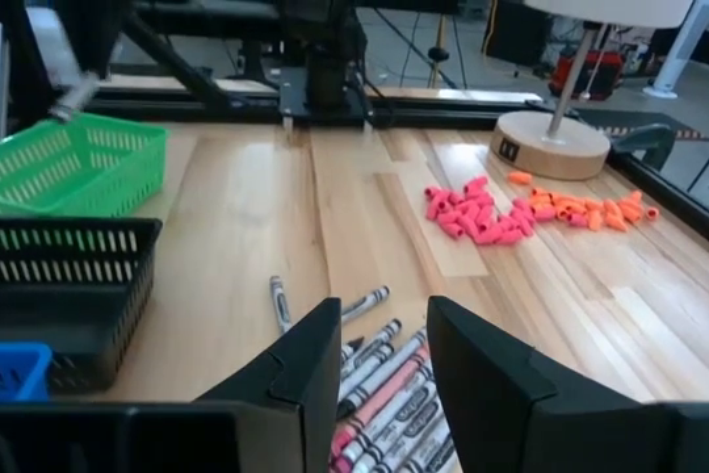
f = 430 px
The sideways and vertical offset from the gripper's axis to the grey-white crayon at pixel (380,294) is 1.2 centimetres to the right and 9.5 centimetres down.
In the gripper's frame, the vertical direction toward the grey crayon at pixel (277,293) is down.
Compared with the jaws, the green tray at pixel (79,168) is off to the left.
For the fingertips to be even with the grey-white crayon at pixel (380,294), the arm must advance 18.7 centimetres.
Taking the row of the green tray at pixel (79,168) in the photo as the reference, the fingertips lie below it.
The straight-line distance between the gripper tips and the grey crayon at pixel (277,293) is 21.4 centimetres.
